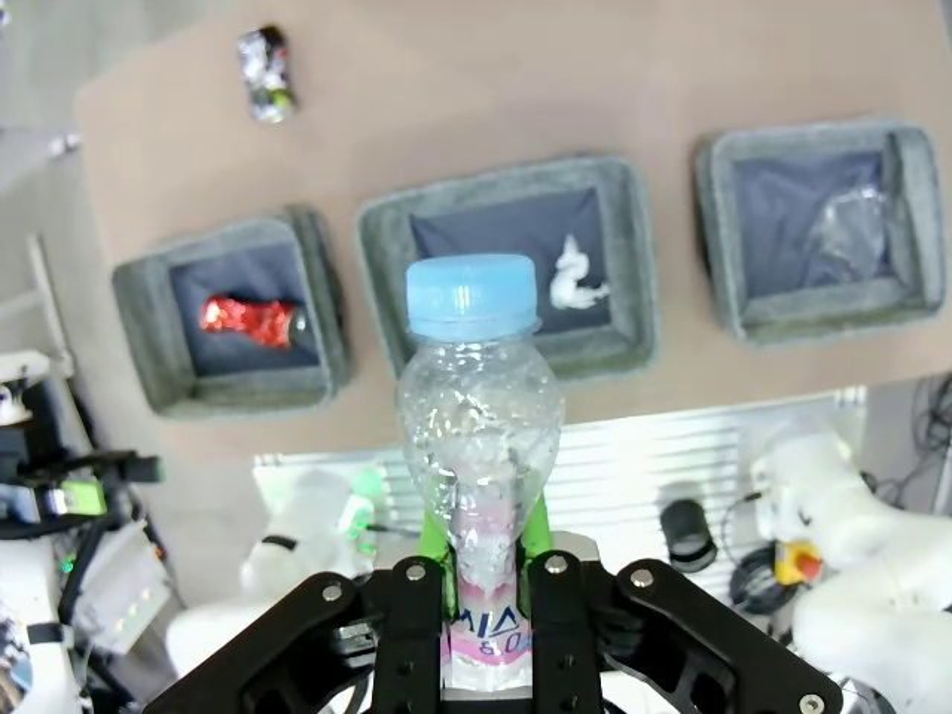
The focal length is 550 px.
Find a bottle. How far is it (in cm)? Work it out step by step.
Pixel: (481, 405)
Endpoints: (415, 482), (553, 461)
Apparent size = sqrt((553 - 415)^2 + (482 - 461)^2) = 140 px
True size ≈ 3.1 cm
Distance = focal length * true size / apparent size = 550 * 3.1 / 140 = 12.2 cm
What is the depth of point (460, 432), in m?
0.115
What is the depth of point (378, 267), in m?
0.572
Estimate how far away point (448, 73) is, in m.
0.526
